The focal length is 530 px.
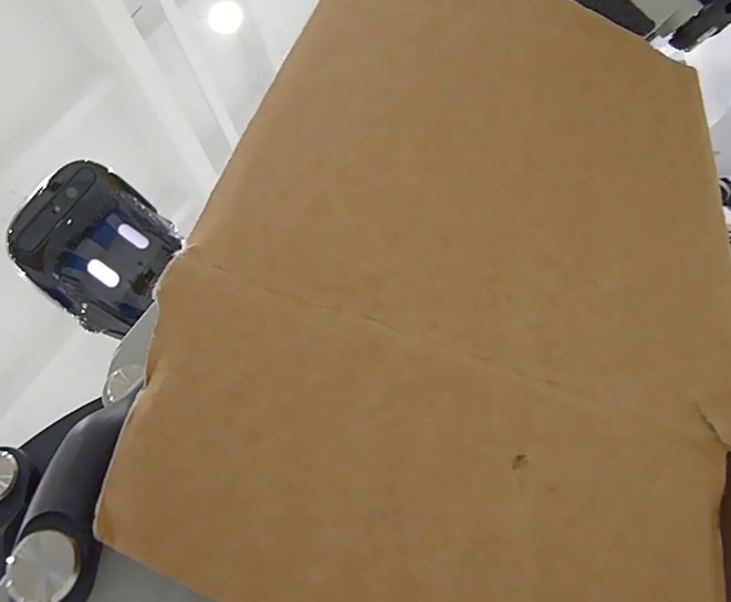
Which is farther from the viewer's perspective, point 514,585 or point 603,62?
point 603,62

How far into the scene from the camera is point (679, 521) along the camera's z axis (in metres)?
0.071

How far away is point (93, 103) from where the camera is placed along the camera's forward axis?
10.860 ft

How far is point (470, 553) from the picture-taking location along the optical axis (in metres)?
0.064

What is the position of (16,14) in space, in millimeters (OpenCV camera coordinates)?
(-2211, -1772, 2739)

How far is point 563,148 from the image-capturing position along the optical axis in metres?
0.097

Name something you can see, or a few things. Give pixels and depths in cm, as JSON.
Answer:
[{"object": "top panel", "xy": [471, 327], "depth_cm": 7.7}]

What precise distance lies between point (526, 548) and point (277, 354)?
1.39 inches

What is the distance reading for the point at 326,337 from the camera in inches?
2.81

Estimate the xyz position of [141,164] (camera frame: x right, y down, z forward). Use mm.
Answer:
(-1799, -1034, 3807)

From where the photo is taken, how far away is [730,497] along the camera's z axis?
0.074 m

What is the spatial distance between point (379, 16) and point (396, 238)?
56 millimetres

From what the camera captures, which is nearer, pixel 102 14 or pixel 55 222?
pixel 55 222

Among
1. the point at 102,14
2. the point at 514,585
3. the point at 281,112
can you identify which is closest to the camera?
the point at 514,585

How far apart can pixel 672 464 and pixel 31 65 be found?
12.970 ft

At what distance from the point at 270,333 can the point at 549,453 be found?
3.7 cm

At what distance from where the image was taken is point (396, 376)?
7.1cm

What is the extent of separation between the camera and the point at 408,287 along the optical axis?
0.078m
